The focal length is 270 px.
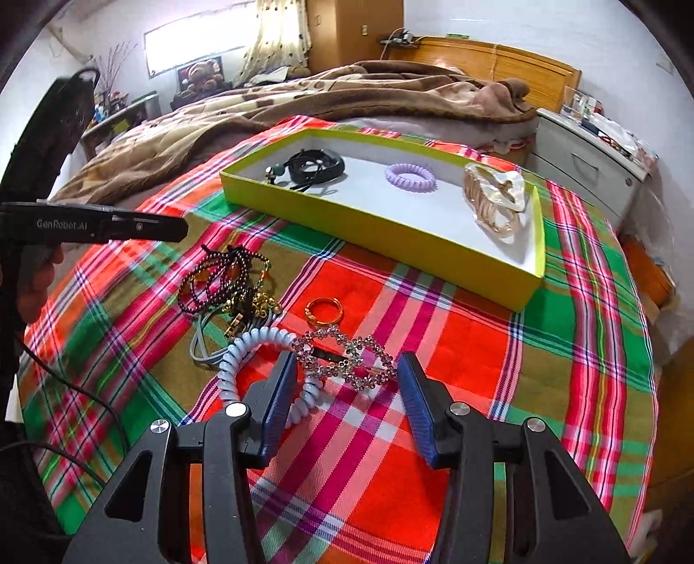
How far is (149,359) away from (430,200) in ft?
0.84

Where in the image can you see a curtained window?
(190, 48)

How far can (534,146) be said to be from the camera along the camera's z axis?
605 mm

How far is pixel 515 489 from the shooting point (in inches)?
1.96

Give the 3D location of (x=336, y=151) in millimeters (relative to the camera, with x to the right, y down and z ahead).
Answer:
(-10, -173, 297)

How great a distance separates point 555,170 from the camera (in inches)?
22.56

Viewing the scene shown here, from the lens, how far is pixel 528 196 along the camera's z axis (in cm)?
20.8

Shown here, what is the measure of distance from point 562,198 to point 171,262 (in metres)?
0.45

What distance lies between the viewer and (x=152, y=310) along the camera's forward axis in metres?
0.16

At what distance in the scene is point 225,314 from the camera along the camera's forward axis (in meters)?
0.15

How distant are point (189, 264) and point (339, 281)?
0.12 m

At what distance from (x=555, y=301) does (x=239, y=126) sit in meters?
0.59

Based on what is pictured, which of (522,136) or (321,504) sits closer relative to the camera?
(321,504)

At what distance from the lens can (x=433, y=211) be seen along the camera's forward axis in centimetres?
21.4

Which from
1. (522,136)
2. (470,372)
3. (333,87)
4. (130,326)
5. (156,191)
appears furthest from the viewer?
(333,87)

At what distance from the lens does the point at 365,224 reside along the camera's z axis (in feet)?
0.55

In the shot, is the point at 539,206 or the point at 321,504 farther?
the point at 539,206

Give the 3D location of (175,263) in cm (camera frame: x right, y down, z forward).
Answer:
(-13.9, -2.3, 18.6)
